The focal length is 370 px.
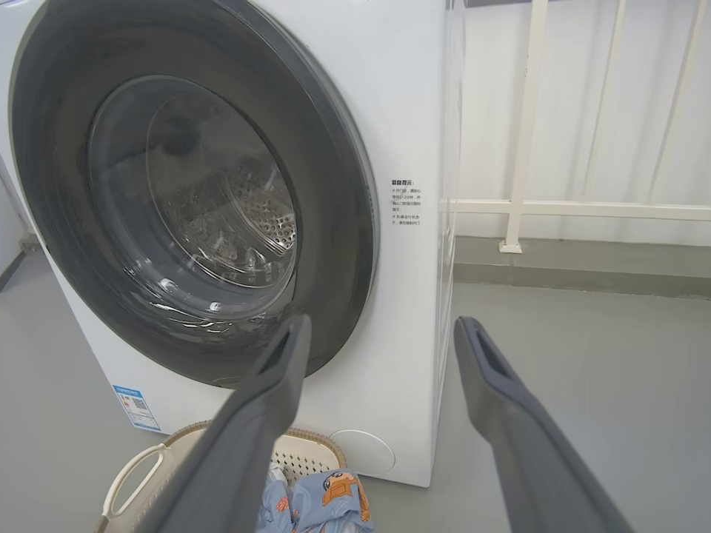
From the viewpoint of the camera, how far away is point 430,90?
12.42 inches

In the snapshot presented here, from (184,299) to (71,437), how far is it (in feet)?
1.581

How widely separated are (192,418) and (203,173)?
429 mm

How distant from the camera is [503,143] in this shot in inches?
42.08

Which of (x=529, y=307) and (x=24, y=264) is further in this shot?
(x=24, y=264)

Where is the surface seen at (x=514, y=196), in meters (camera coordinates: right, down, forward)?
(0.478, -0.209, 1.079)

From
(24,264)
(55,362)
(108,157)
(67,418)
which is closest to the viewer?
(108,157)

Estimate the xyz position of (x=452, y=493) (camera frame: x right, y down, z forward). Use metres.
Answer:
(0.153, 0.361, 0.567)

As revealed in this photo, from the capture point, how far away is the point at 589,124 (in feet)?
3.293

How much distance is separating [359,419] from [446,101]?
0.422m

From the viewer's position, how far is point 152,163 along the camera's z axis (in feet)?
1.591

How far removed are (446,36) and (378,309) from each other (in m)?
0.279

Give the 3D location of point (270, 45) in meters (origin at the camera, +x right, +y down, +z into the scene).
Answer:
(-0.069, -0.180, 0.297)

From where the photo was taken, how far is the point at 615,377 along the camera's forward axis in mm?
760

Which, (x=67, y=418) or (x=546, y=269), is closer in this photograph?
(x=67, y=418)

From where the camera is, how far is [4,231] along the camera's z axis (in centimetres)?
158.7

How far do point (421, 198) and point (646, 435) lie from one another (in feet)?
2.132

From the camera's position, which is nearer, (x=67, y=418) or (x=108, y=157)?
(x=108, y=157)

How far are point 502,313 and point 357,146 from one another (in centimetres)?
84.1

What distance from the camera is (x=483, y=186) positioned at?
113.5 centimetres

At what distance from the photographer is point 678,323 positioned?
0.906 meters

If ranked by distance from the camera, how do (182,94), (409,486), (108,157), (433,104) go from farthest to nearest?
1. (409,486)
2. (108,157)
3. (182,94)
4. (433,104)

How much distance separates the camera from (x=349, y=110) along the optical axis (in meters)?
0.341
